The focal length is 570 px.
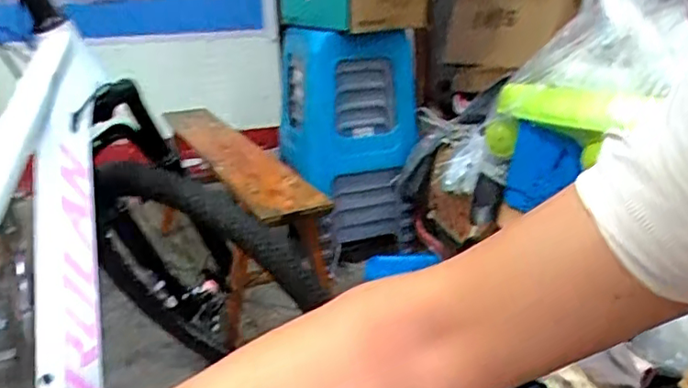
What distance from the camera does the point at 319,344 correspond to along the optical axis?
0.334m

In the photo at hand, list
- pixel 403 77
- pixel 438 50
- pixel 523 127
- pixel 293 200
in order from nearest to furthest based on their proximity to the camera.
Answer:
1. pixel 523 127
2. pixel 293 200
3. pixel 403 77
4. pixel 438 50

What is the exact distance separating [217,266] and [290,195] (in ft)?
0.784

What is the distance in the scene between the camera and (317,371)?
1.071 ft

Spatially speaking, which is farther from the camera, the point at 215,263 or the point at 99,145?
the point at 215,263

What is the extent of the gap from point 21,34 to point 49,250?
1.170 feet

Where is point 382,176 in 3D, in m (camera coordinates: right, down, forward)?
(0.117, -0.054, 1.764)

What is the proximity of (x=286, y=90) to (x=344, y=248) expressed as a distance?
53.1 centimetres

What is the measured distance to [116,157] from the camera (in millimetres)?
933

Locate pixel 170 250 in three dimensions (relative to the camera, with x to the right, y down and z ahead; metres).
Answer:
(-0.326, 0.107, 1.076)

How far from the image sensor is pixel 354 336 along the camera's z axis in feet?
1.093

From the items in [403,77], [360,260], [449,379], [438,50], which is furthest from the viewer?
[438,50]

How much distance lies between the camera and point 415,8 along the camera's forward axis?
173.8 cm

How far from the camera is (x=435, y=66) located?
7.669 feet

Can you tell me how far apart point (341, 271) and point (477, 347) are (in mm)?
1437

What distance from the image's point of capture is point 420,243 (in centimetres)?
191.4

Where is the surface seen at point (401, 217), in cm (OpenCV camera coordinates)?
(18.7, 7.8, 186.7)

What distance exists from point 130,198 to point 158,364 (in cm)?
58.2

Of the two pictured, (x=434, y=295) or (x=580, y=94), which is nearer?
(x=434, y=295)

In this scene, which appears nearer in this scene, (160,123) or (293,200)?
(293,200)

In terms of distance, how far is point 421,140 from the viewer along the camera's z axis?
170.8 centimetres

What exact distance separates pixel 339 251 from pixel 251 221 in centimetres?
73.2

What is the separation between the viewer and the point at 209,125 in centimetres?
210.4
